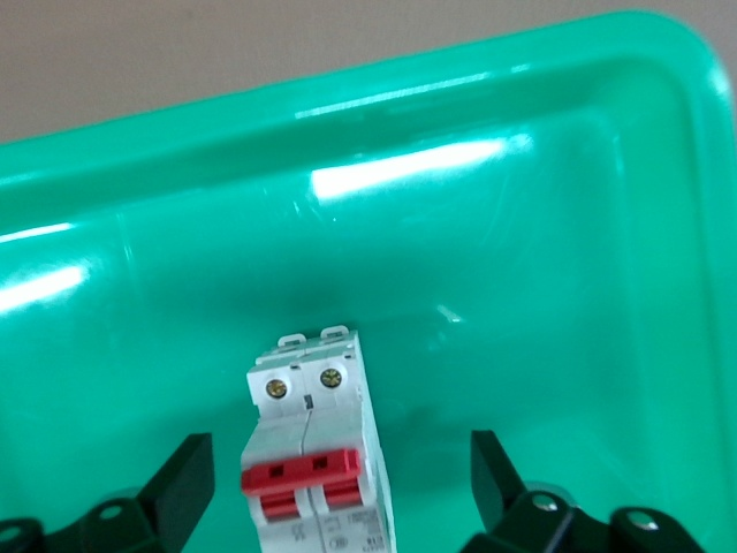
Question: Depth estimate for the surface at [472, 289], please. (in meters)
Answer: 0.181

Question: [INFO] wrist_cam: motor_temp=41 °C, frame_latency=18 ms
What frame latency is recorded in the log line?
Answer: The recorded frame latency is 18 ms.

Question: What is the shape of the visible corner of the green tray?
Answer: The visible corner of the green tray is rounded.

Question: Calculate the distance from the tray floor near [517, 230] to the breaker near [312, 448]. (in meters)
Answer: 0.114

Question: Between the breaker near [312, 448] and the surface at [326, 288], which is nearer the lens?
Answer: breaker near [312, 448]

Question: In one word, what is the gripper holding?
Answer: Nothing

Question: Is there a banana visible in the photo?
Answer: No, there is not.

